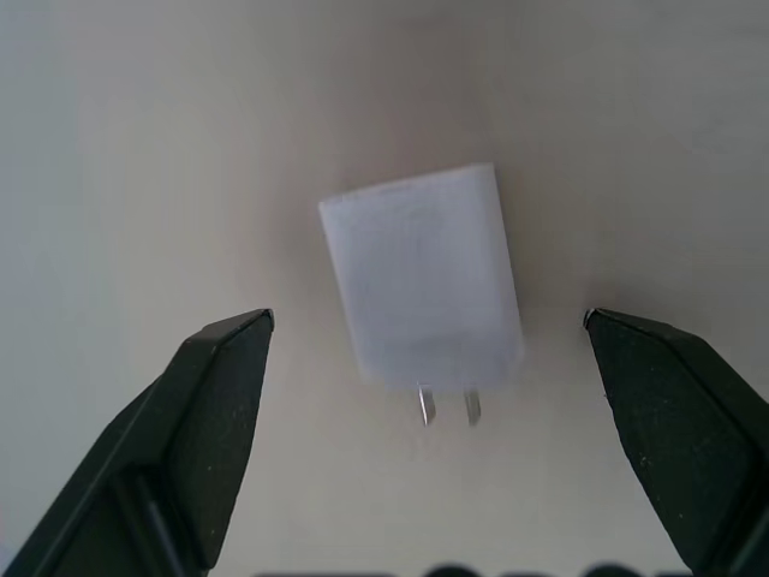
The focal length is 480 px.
Check whether the width of the small white boxy charger is under 1 inch. (Y/N) Answer: N.
